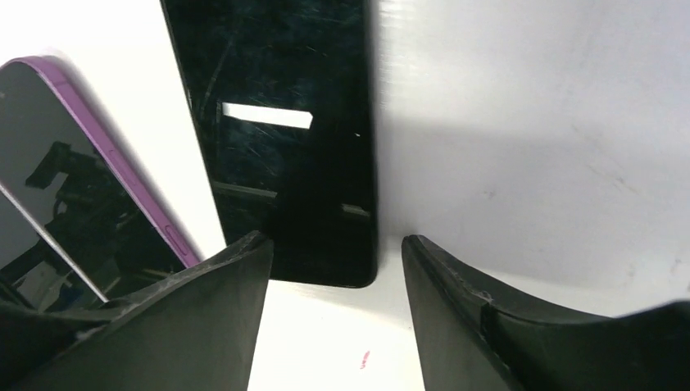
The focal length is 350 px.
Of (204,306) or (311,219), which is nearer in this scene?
(204,306)

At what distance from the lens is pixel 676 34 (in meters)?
0.10

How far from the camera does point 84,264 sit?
19.5 centimetres

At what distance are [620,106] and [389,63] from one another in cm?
7.6

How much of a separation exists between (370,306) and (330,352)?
0.04 metres

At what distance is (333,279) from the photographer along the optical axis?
16.3 cm

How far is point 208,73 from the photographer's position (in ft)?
0.42

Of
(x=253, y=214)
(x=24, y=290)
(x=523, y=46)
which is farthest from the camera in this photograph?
(x=24, y=290)

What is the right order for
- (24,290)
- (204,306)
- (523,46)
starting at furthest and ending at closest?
1. (24,290)
2. (523,46)
3. (204,306)

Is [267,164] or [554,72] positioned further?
[267,164]

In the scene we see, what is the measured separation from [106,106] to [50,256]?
0.11 metres

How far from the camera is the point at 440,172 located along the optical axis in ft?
0.44

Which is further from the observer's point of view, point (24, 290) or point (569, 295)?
point (24, 290)

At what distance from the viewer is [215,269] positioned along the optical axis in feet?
0.31

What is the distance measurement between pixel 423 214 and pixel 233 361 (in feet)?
0.29

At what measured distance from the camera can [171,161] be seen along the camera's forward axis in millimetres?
158

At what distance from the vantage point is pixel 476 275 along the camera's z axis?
0.10 meters

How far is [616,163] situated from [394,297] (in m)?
0.10

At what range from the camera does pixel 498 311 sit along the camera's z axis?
0.07 meters

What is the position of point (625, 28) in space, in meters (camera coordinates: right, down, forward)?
(0.083, -0.049, 0.104)

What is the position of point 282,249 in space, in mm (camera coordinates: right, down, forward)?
(-28, 25, 161)

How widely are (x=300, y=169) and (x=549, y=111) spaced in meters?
0.09

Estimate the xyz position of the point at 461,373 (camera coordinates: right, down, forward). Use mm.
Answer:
(28, 42, 84)
